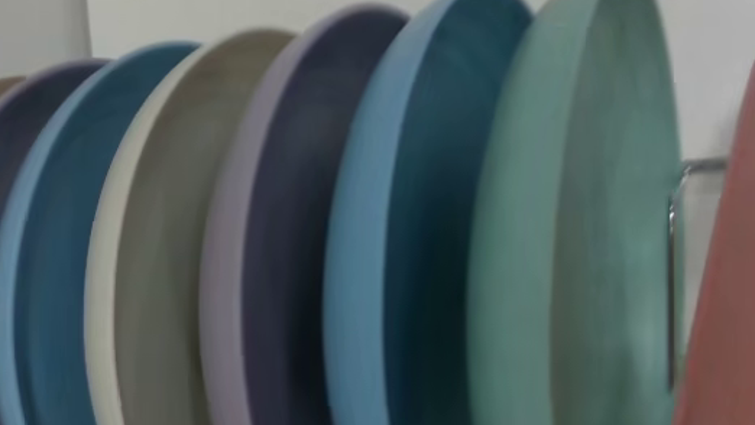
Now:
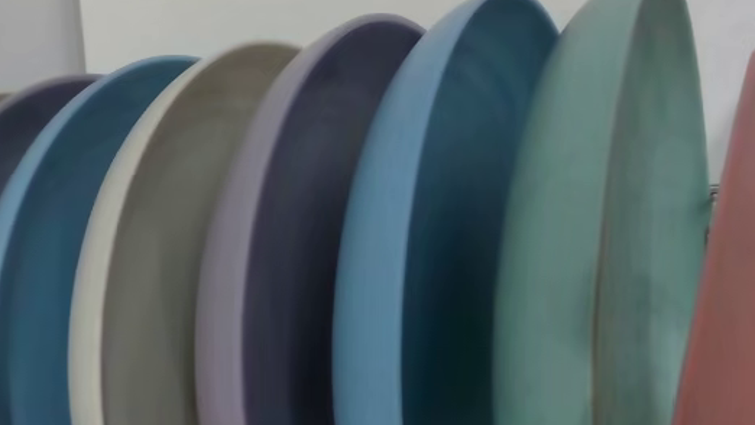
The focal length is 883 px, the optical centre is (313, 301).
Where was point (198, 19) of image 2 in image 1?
[200, 4]
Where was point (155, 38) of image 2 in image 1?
[158, 22]
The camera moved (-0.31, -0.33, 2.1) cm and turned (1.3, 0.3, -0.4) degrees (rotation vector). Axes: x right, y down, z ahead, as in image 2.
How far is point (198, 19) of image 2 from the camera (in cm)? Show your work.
Same point in image 1: (200, 4)
Lens distortion: small
Corrected for the turn = (200, 4) rotated by (-1.3, -0.3, 0.4) degrees = (198, 25)
Disparity in y = 25 - 19 = 6 px, too small to triangulate
Depth ~ 42.4 cm
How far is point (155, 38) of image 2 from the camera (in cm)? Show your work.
Same point in image 1: (158, 22)
Lens distortion: small
Corrected for the turn = (158, 22) rotated by (-1.3, -0.3, 0.4) degrees = (156, 43)
Disparity in y = 43 - 38 = 5 px, too small to triangulate
Depth ~ 43.2 cm
